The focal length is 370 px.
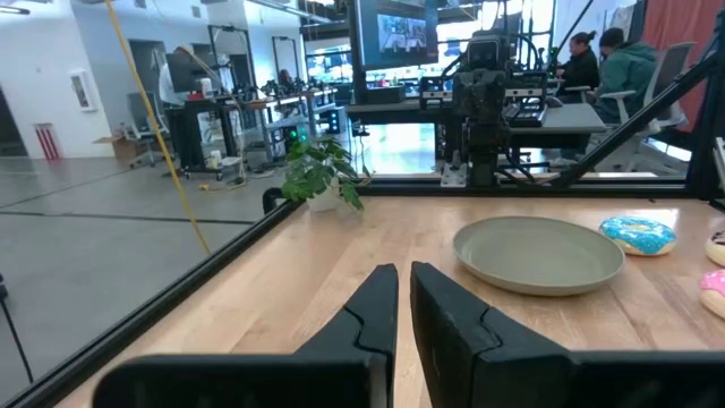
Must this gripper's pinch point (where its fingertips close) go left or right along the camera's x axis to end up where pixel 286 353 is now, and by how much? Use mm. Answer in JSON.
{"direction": "left", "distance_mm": 84}

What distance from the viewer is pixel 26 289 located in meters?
2.112

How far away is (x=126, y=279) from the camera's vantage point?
2.147 m

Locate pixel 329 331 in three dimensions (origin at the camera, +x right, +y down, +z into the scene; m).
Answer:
(-0.006, 0.022, 0.065)

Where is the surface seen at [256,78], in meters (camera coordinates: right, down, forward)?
(-1.425, -1.686, 4.778)

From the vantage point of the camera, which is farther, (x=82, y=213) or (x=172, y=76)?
(x=172, y=76)

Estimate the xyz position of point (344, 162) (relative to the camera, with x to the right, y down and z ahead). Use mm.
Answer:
(-39, -84, 688)

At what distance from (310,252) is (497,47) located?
414 millimetres

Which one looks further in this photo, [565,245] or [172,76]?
[172,76]

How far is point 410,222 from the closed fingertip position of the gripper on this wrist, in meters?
0.507

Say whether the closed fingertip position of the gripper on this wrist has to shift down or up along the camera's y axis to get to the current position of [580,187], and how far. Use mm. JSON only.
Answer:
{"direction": "up", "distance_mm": 56}

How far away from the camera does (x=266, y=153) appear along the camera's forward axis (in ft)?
14.353

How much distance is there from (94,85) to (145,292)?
388.8cm

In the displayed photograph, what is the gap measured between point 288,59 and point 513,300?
16.490 feet

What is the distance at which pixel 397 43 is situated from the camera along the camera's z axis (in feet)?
4.158

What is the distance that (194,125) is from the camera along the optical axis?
404.8 cm

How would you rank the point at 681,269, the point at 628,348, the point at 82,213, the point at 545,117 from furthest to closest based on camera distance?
the point at 82,213, the point at 545,117, the point at 681,269, the point at 628,348

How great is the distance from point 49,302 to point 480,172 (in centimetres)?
238.0

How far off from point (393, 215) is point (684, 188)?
49.2cm

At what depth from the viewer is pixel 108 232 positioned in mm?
2843

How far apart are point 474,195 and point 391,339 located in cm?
68.1

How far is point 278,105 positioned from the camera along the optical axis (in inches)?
173.32

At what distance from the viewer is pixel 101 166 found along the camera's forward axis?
4638 millimetres

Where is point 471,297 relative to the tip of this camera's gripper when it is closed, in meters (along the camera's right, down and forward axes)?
(0.013, 0.001, -0.030)

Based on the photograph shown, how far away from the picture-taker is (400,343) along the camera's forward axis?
1.115ft

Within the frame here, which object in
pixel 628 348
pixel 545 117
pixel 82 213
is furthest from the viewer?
pixel 82 213

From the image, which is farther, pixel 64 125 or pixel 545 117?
pixel 64 125
